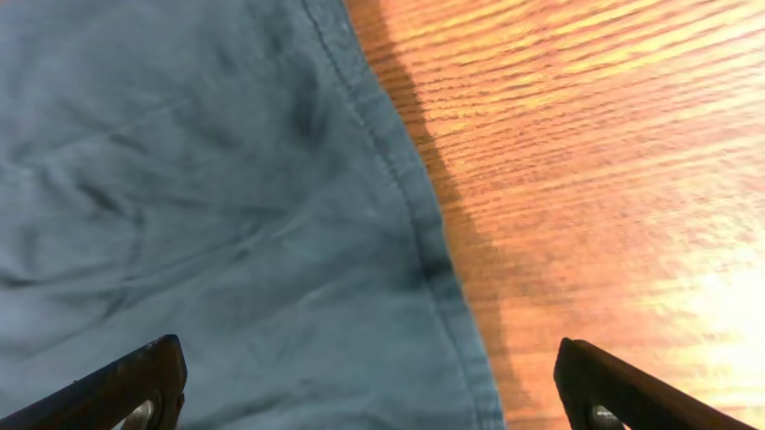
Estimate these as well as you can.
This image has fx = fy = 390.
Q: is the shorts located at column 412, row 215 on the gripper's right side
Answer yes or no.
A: Yes
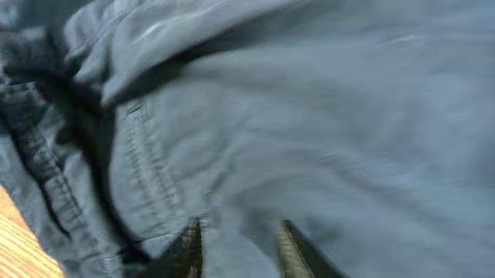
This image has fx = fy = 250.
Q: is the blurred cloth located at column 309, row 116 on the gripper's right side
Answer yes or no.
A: Yes
